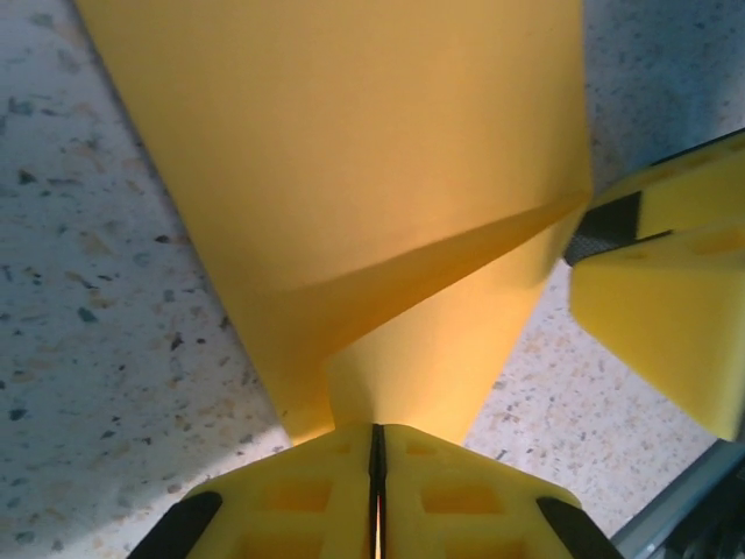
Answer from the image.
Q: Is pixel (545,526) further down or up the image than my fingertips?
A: Down.
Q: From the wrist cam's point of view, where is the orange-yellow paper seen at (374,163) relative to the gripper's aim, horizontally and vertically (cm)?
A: Left by 0.1 cm, then up by 5.2 cm.
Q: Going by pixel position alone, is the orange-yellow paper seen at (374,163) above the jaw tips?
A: Yes.
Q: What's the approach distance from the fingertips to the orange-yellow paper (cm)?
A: Approx. 2.5 cm.
